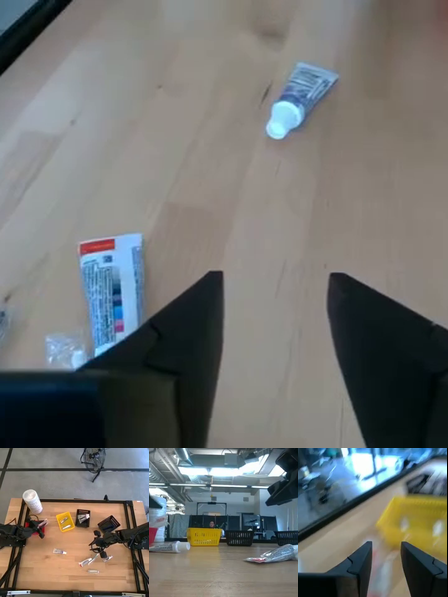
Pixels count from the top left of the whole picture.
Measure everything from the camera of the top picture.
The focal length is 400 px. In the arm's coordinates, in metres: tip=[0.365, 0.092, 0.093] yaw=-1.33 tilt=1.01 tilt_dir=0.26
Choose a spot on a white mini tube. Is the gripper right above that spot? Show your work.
White mini tube: pixel (296, 96)
Where the gripper would land: (268, 394)
Gap right in the picture ≈ 0.027 m
Gap up in the picture ≈ 0.203 m
Picture right, in the arm's axes = (cos(yaw), sin(yaw)) = (cos(-1.33), sin(-1.33)) = (0.238, -0.971)
Picture up, in the arm's axes = (-sin(yaw), cos(yaw)) = (0.971, 0.238)
Move = gap right × picture right + gap up × picture up = 0.027 × (0.238, -0.971) + 0.203 × (0.971, 0.238) = (0.204, 0.022) m
Target = tip + move = (0.365, 0.092) + (0.204, 0.022) = (0.569, 0.114) m
Distance to move = √(0.204² + 0.022²) = 0.205 m
Lined up (within 0.02 m)? 0.205 ≥ 0.02, so no
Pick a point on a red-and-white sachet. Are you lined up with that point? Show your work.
Red-and-white sachet: pixel (111, 299)
Where the gripper would land: (268, 394)
Gap right in the picture ≈ -0.081 m
Gap up in the picture ≈ 0.045 m
Picture right, in the arm's axes = (cos(yaw), sin(yaw)) = (cos(-1.33), sin(-1.33)) = (0.238, -0.971)
Picture up, in the arm's axes = (-sin(yaw), cos(yaw)) = (0.971, 0.238)
Move = gap right × picture right + gap up × picture up = -0.081 × (0.238, -0.971) + 0.045 × (0.971, 0.238) = (0.024, 0.089) m
Target = tip + move = (0.365, 0.092) + (0.024, 0.089) = (0.389, 0.181) m
Distance to move = √(0.024² + 0.089²) = 0.092 m
Lined up (within 0.02 m)? 0.092 ≥ 0.02, so no
